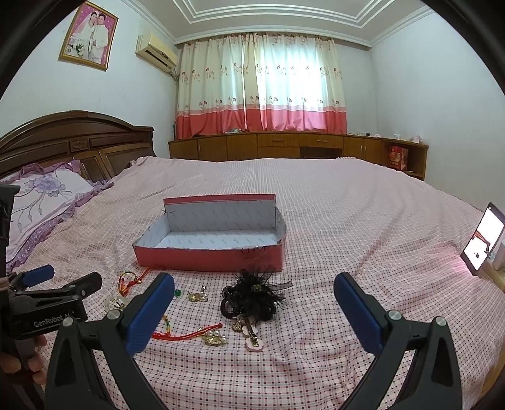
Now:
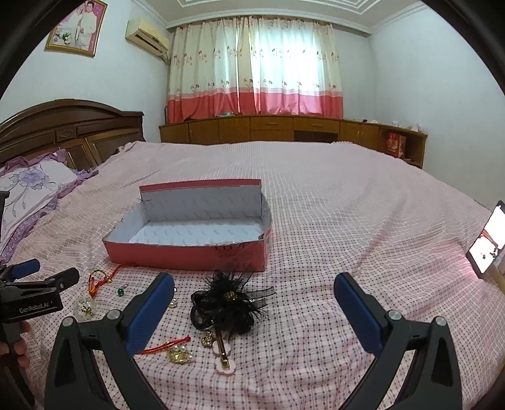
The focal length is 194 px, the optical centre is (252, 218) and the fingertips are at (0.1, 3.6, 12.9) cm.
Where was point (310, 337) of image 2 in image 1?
[323, 319]
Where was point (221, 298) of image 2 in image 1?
[248, 291]
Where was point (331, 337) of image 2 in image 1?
[340, 319]
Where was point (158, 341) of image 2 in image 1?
[193, 329]
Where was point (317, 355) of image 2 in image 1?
[329, 333]
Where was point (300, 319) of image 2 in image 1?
[314, 306]
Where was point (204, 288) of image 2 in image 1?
[231, 285]
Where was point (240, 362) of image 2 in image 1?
[266, 341]
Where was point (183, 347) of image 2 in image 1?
[217, 332]
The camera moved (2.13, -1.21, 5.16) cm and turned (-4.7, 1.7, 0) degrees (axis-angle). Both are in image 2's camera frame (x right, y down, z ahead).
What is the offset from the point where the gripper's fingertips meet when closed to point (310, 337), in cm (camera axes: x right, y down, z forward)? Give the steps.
In image 1: (323, 319)
Lens distortion: too large to triangulate
Depth by eye ≈ 15.5 cm
Right of the camera ≈ 5.6 cm
Down from the camera ≈ 11.4 cm
Offset = (right, down, depth) − fingertips = (5.6, 11.4, 15.5) − (0.1, 3.6, 12.9) = (5.5, 7.8, 2.6) cm
Between the fingers? no
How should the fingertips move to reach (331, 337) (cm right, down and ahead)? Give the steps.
In image 1: (340, 319)
Lens distortion: too large to triangulate
Depth by eye ≈ 15.0 cm
Right of the camera ≈ 7.6 cm
Down from the camera ≈ 11.4 cm
Offset = (right, down, depth) − fingertips = (7.6, 11.4, 15.0) − (0.1, 3.6, 12.9) = (7.5, 7.8, 2.1) cm
Between the fingers? no
